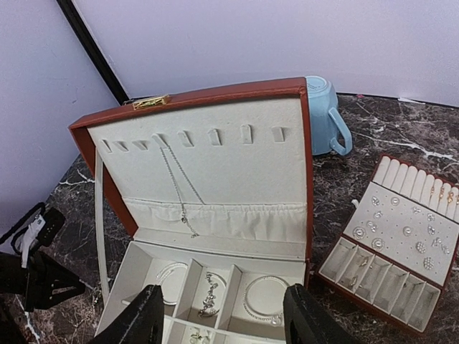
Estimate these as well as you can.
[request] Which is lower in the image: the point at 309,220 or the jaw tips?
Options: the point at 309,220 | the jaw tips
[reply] the jaw tips
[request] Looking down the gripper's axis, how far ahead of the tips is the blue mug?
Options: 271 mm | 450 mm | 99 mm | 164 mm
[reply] 271 mm
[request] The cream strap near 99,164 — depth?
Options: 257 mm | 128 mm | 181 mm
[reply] 257 mm
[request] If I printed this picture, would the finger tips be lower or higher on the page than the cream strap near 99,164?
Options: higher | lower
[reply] lower
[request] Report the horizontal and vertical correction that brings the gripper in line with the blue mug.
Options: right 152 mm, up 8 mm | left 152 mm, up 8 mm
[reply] right 152 mm, up 8 mm
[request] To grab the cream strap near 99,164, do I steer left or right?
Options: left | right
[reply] left
